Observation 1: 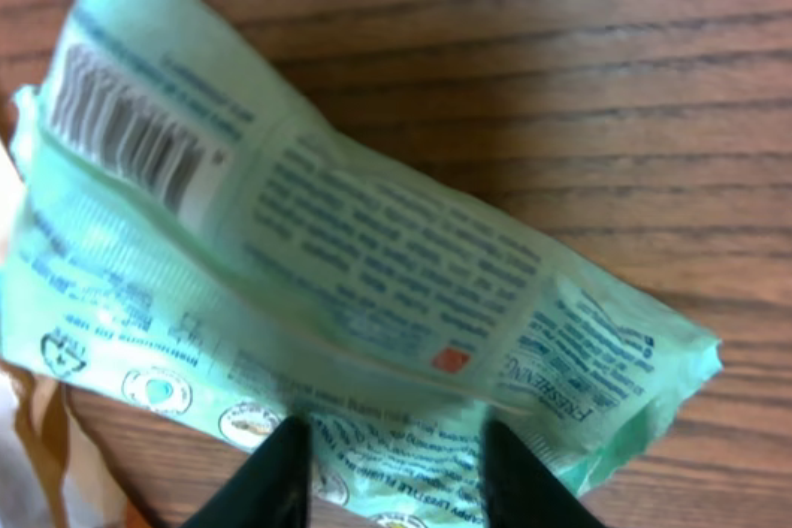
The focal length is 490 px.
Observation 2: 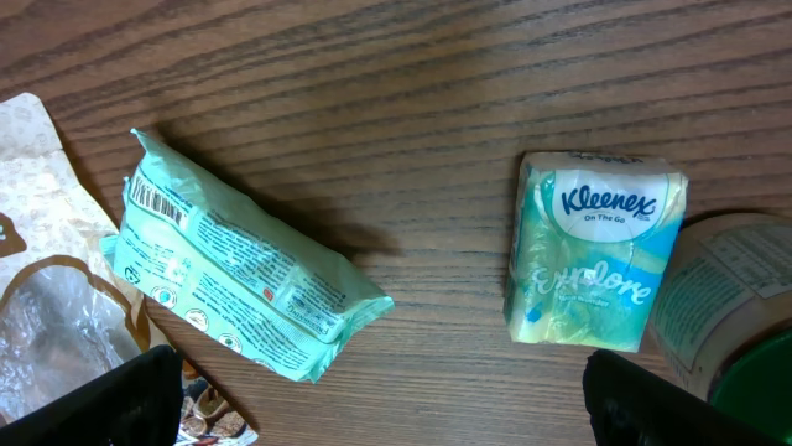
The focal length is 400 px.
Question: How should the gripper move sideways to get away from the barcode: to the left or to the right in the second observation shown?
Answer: right

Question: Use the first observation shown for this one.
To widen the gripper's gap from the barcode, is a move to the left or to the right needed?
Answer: right

